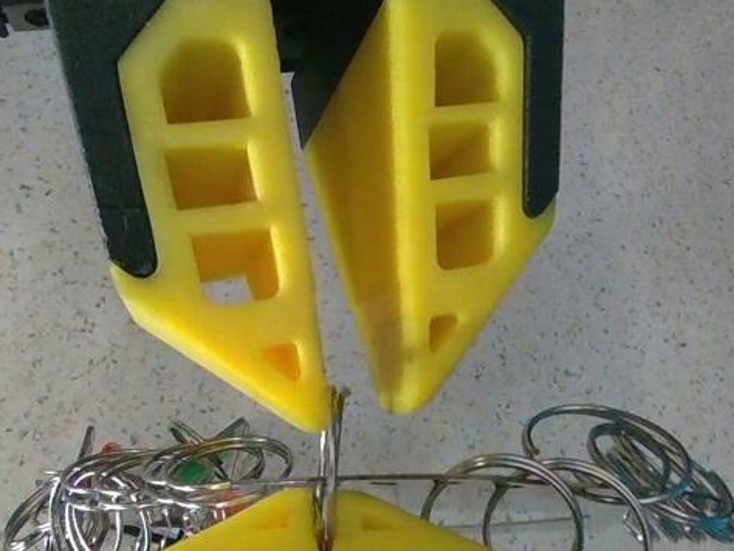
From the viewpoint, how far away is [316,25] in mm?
115

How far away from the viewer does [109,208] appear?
0.07m

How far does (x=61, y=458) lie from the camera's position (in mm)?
235

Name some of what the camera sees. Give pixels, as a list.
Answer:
- keyring (330, 440)

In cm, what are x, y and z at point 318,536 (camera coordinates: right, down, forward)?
(-0.6, 3.3, 7.4)

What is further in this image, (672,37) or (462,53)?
(672,37)

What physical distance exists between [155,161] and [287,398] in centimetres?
3.6

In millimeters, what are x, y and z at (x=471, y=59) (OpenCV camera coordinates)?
(15, -31, 90)

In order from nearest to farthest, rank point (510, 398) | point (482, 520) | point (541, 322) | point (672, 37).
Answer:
point (482, 520), point (510, 398), point (541, 322), point (672, 37)

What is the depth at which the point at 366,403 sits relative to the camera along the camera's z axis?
0.29 m

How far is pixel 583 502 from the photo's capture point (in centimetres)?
30.6

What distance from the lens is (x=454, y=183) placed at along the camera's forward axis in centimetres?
8.9

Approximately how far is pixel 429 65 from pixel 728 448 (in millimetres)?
349

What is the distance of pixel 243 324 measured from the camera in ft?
0.26

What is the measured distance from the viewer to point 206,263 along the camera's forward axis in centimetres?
8.4

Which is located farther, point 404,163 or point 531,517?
point 531,517

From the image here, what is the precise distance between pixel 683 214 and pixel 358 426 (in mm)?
267

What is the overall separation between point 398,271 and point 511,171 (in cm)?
2.2
